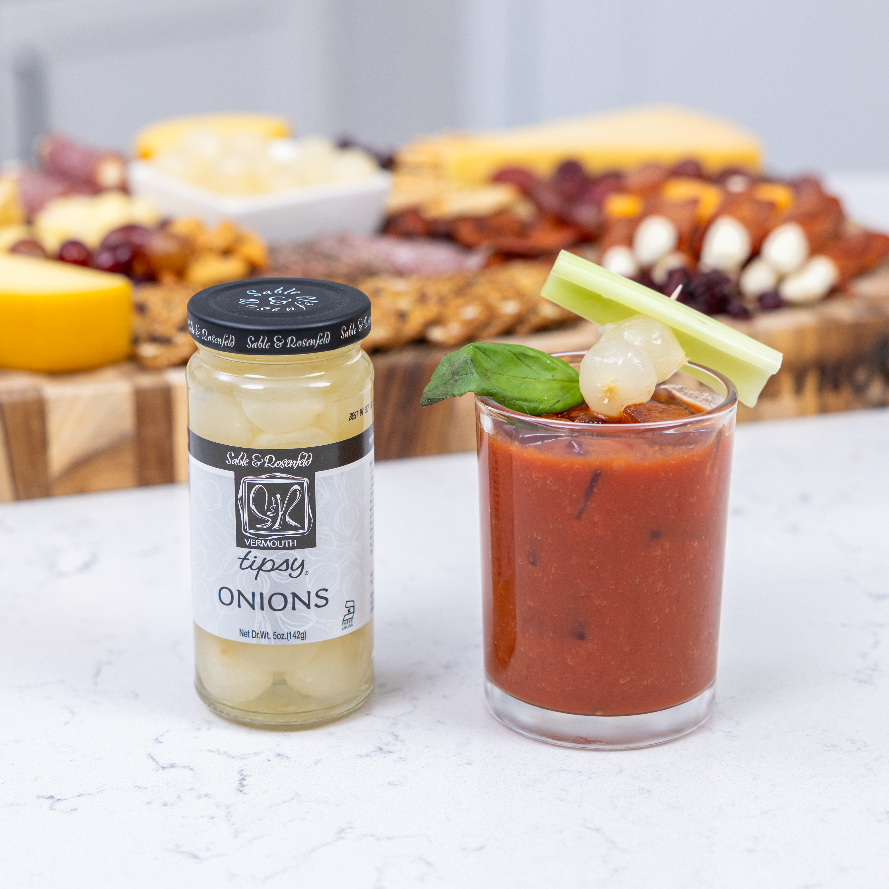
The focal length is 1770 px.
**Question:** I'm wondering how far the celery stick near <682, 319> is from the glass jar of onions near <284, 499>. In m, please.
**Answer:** Approximately 0.125 m

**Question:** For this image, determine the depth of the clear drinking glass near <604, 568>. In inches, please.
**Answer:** Approximately 19.9 in

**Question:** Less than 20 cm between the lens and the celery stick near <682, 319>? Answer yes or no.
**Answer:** No

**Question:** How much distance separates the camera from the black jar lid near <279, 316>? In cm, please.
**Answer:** Approximately 49.6 cm

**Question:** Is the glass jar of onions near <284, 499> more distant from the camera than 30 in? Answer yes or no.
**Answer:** No

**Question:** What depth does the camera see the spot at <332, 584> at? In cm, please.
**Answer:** Approximately 51.6 cm

